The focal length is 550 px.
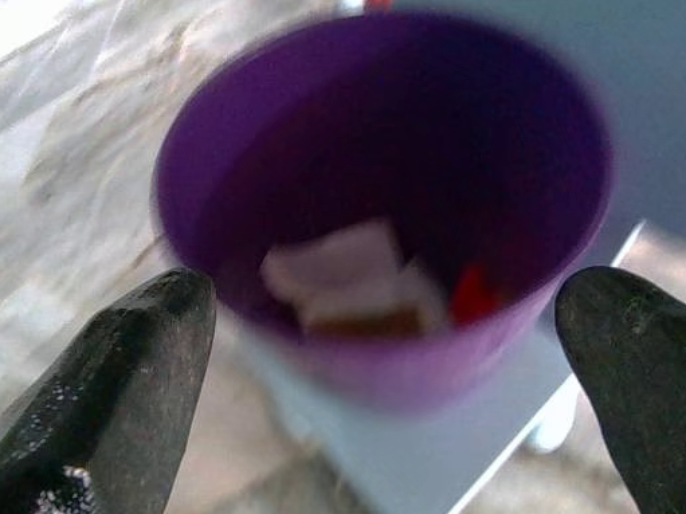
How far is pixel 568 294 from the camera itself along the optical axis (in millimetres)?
99

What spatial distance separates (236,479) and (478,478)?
0.437 metres

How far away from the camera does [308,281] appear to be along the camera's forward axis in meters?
0.493

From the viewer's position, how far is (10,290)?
3.417ft

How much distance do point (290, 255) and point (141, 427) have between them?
41.7 cm

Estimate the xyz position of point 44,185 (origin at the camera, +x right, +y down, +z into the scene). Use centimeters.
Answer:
(-65.2, -15.6, 118.1)

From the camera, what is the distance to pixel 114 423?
61 millimetres

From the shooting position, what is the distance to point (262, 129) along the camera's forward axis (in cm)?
40.3

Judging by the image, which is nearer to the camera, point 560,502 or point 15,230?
point 560,502

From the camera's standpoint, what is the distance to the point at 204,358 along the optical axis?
3.90 inches

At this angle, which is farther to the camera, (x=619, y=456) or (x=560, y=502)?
(x=560, y=502)

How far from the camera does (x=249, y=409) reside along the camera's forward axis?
862 mm

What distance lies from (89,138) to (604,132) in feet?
3.942

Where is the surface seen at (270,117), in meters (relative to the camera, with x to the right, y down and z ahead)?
(-0.054, -0.104, 0.403)

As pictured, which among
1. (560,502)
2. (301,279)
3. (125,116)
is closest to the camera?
(301,279)

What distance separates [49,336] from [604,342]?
1.064 meters

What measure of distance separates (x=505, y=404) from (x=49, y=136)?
1.200 m

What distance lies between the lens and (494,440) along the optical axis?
1.681ft

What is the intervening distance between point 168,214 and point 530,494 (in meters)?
0.644

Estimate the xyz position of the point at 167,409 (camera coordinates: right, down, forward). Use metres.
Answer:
(-0.025, 0.021, 0.076)

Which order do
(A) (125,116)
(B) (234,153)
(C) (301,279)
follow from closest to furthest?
(B) (234,153) → (C) (301,279) → (A) (125,116)

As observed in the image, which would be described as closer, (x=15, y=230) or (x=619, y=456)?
(x=619, y=456)

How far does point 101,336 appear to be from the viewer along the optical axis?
7.1cm
